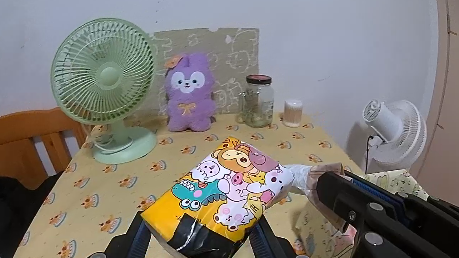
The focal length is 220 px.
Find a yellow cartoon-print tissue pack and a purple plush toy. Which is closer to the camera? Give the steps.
Yellow cartoon-print tissue pack: pixel (203, 218), depth ≈ 10.4 cm
Purple plush toy: pixel (189, 80), depth ≈ 57.2 cm
Depths: 10.4 < 57.2
Closer: yellow cartoon-print tissue pack
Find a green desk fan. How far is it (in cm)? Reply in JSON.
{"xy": [103, 65], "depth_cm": 34.8}
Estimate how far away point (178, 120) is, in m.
0.600
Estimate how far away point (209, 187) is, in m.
0.114
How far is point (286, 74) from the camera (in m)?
0.649
